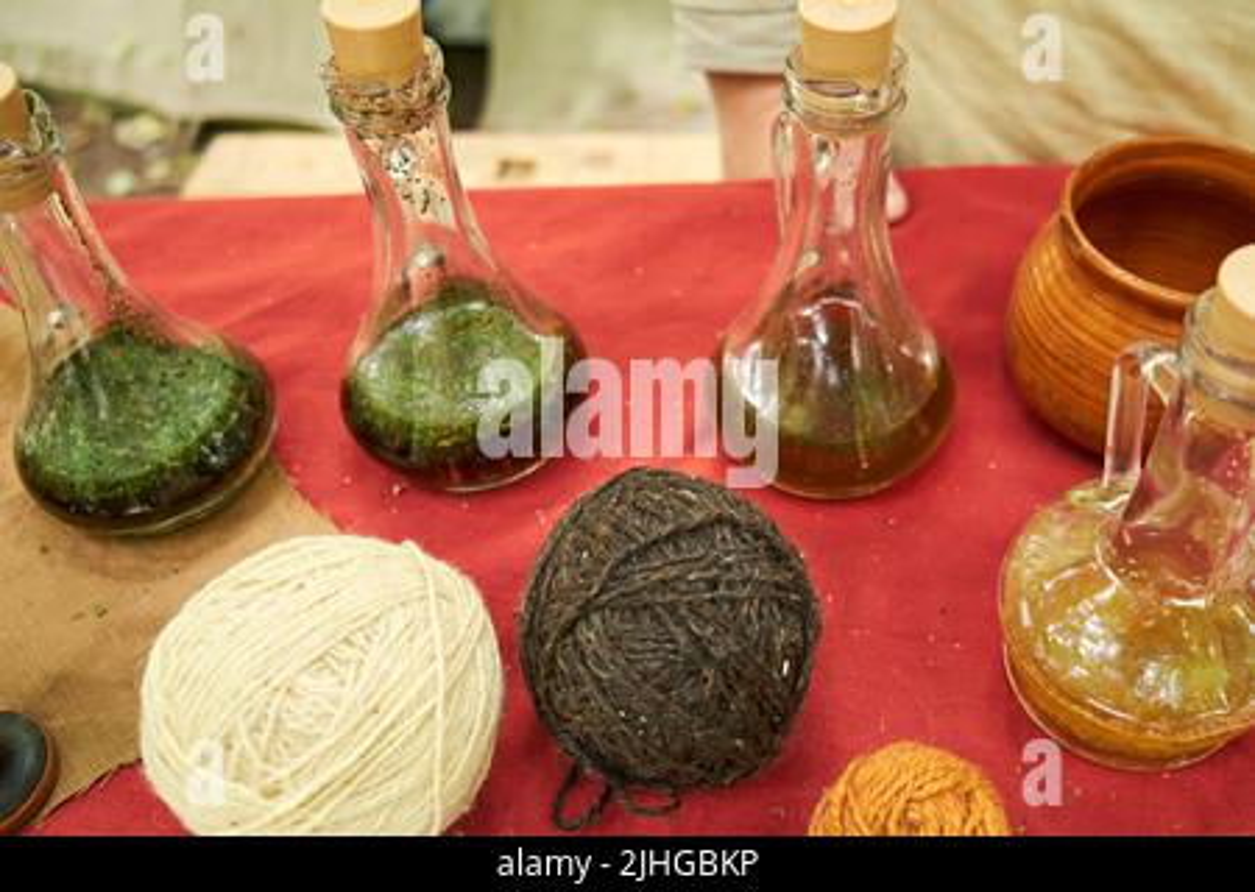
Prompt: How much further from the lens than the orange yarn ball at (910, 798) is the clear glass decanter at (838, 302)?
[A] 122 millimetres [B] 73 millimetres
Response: [A]

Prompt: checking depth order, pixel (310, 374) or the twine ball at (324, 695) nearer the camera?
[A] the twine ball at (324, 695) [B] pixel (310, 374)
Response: [A]

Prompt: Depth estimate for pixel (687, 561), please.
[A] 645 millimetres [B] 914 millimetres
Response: [A]

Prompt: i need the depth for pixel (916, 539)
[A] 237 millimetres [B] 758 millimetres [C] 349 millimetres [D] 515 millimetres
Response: [B]

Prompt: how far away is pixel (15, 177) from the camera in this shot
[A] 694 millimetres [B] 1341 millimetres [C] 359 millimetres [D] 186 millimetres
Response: [A]

